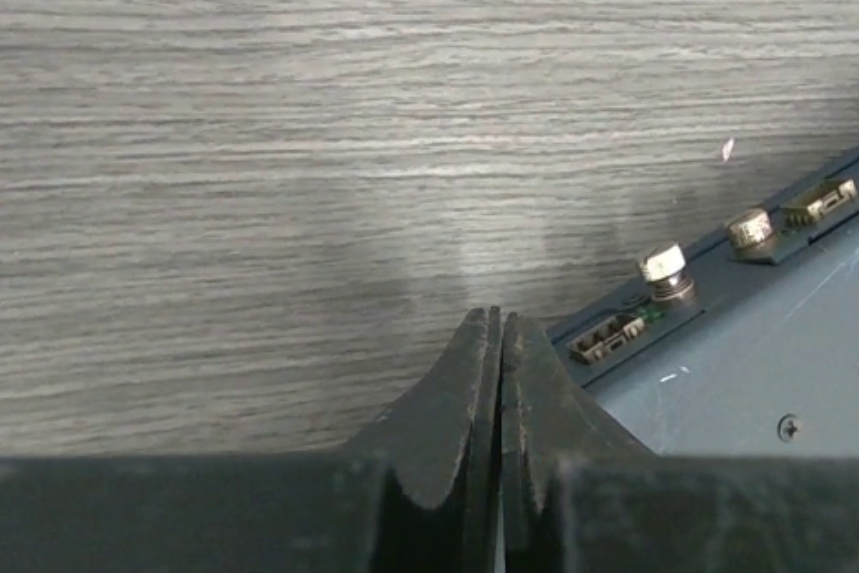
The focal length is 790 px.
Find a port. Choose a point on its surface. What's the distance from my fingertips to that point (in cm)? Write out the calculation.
Where the fingertips would meet: at (499, 330), depth ≈ 14.9 cm
Port: at (805, 212), depth ≈ 18.5 cm
Ahead = object depth - fingertip depth = 18.5 - 14.9 = 3.6 cm
Right of the fingertips ≈ 7.1 cm
Down from the fingertips ≈ -2.3 cm
Straight-line distance = sqrt(ahead^2 + right^2 + down^2) = sqrt(3.6^2 + 7.1^2 + (-2.3)^2) = 8.3 cm
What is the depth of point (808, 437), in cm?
16.9
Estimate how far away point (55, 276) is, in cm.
15.3
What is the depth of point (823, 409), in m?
0.170
